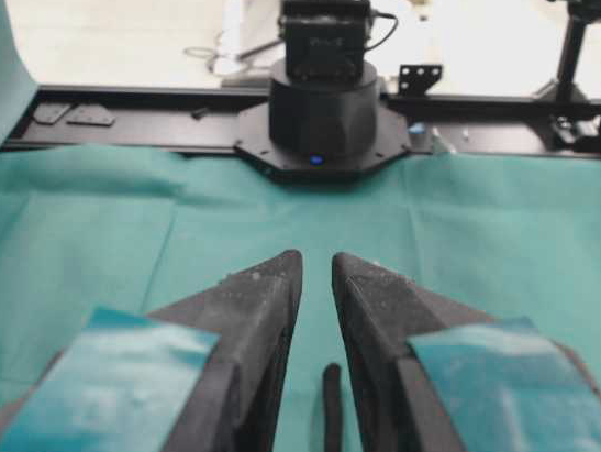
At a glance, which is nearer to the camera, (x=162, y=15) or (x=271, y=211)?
(x=271, y=211)

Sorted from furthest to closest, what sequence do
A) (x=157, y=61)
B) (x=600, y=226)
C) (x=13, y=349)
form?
(x=157, y=61) > (x=600, y=226) > (x=13, y=349)

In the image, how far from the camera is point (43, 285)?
58.7cm

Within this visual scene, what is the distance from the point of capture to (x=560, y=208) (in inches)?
27.78

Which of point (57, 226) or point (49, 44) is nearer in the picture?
point (57, 226)

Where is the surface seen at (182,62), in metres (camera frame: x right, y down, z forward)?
(-0.227, -0.316, 1.353)

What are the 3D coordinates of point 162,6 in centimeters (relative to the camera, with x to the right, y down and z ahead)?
(-34.3, -54.5, 173.8)

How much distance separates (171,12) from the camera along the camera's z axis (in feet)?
5.499

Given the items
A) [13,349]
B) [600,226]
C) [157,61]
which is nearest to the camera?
[13,349]

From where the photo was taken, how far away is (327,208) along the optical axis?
69.6cm

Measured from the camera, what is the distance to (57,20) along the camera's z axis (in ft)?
5.318

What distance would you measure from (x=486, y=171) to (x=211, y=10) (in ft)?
3.683

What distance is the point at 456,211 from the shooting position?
691 millimetres

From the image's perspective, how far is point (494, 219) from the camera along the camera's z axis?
2.237 feet

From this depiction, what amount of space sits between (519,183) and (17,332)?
51.7 centimetres

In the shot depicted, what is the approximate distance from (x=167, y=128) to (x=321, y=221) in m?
0.253

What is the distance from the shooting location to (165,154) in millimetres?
759

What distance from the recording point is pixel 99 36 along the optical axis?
4.989ft

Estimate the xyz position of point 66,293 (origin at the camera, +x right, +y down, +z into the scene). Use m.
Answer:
(-0.195, 0.056, 0.581)

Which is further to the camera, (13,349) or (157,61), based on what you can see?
(157,61)

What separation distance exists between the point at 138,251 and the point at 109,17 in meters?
1.185

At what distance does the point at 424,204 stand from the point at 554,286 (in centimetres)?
15.7

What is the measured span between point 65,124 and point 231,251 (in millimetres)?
325
